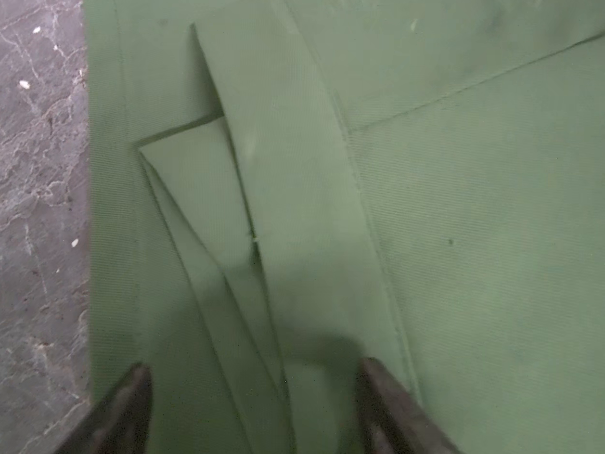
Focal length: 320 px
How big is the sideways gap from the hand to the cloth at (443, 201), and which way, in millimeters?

right by 63 millimeters

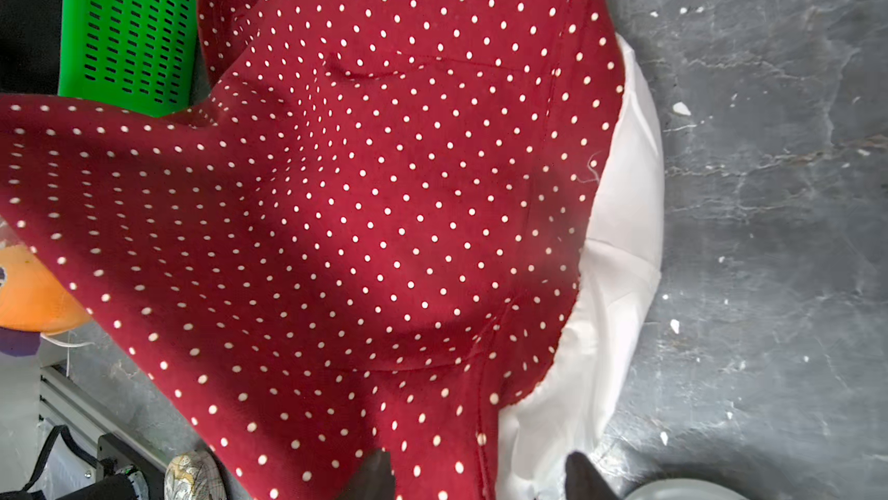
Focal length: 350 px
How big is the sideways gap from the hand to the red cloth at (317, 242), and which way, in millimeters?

left by 105 millimeters

